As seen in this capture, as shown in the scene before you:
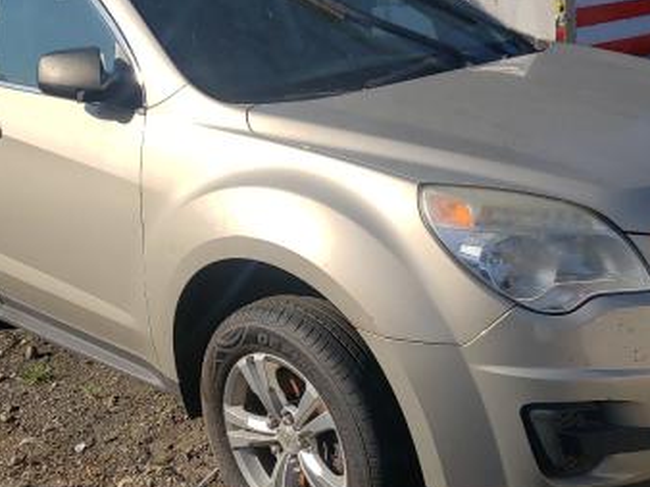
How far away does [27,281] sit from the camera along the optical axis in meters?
4.21

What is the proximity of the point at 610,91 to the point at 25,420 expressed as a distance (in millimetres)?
2523

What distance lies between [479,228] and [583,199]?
0.25m

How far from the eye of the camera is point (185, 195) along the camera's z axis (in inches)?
133

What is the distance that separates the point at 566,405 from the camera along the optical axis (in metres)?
2.69

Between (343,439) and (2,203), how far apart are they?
1813 millimetres

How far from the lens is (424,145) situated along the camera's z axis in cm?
302

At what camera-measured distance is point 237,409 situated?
343 cm

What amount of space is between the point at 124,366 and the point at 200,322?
0.48m

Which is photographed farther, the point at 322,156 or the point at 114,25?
the point at 114,25

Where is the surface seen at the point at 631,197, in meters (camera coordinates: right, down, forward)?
(0.73, -0.11, 2.79)

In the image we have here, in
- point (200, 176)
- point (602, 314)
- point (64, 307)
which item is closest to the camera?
point (602, 314)

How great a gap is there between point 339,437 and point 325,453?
8.3 inches

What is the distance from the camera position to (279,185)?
123 inches

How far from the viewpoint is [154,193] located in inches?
137

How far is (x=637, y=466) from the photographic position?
275 cm

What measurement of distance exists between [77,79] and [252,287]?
86cm

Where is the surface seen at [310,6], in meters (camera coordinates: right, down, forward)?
(-0.05, -0.81, 4.01)

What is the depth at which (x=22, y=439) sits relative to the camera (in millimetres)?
4367

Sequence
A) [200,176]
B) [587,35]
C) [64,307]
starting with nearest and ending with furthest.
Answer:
[200,176], [64,307], [587,35]

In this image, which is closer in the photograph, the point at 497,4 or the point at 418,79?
the point at 418,79

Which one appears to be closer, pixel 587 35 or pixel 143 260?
pixel 143 260

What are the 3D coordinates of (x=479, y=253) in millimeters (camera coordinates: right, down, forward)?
(363, 23, 2755)
